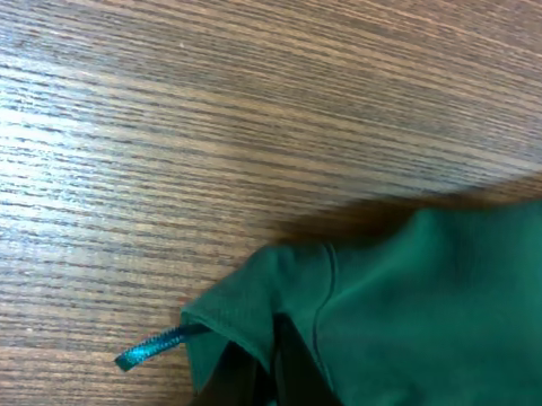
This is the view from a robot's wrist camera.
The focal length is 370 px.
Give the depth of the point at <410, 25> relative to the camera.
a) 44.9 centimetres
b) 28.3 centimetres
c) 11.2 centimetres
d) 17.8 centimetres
c

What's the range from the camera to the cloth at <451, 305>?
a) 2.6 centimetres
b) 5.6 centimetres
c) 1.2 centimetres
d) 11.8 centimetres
d

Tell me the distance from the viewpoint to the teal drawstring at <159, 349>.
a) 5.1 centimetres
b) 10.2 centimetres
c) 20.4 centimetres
b

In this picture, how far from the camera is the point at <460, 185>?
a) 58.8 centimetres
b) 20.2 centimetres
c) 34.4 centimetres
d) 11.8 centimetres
d

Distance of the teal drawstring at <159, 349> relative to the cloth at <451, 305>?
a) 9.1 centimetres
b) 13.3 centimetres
a

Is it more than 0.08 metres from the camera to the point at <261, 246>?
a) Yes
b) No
a

